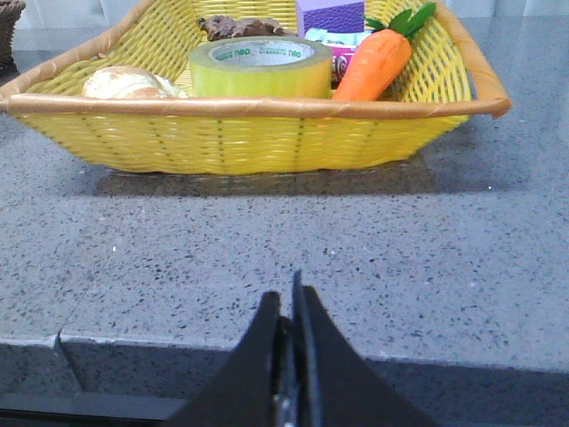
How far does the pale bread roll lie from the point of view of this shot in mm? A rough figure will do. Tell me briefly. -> Depth: 284 mm.
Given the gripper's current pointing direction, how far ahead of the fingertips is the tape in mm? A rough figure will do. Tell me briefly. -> Close to 215 mm.
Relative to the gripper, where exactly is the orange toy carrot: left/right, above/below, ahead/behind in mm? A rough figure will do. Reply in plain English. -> 62 mm to the right, 54 mm up and 239 mm forward from the fingertips.
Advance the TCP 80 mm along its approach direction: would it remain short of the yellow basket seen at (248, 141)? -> Yes.
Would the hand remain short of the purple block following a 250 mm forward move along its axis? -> Yes.
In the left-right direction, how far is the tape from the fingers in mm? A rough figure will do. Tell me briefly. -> 20 mm to the left or so.
